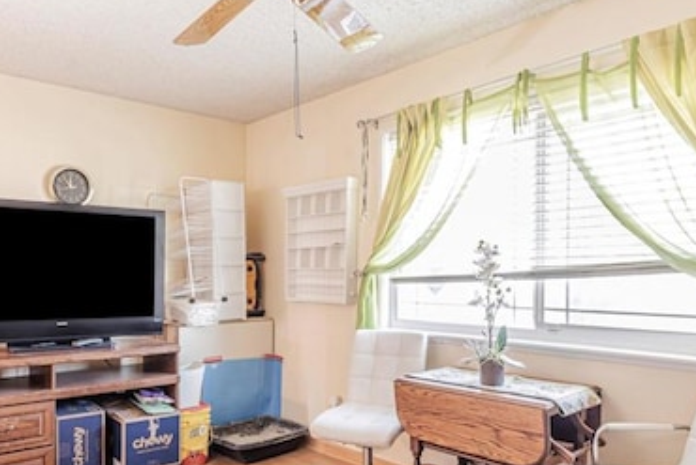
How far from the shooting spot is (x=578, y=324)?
2.81 m

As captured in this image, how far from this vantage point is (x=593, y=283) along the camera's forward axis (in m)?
2.78

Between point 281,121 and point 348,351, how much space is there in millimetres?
1822

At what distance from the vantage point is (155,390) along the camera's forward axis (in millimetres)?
3343

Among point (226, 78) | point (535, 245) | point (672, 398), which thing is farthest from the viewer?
point (226, 78)

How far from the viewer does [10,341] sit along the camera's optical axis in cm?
284

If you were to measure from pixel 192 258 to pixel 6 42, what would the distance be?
5.72ft

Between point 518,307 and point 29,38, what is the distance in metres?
2.88

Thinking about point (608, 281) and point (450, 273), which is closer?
point (608, 281)

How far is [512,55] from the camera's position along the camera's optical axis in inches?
121

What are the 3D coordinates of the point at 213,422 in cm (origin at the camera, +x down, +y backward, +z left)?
(136, -381, 96)

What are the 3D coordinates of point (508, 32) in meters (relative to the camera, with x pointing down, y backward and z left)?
(-0.99, -3.10, -0.78)

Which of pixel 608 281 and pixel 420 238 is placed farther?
pixel 420 238

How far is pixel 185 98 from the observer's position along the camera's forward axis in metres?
3.92

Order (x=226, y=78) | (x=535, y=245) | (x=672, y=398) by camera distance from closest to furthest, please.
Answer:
(x=672, y=398) < (x=535, y=245) < (x=226, y=78)

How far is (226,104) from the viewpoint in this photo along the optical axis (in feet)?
13.4

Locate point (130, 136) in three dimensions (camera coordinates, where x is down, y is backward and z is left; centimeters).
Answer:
(-67, -387, 155)

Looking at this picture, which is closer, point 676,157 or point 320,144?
point 676,157

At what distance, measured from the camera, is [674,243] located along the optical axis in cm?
248

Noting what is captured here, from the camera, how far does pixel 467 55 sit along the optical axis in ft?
10.7

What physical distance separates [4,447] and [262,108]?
2.83 metres

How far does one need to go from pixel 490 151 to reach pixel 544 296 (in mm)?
823

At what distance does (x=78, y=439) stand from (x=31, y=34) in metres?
2.17
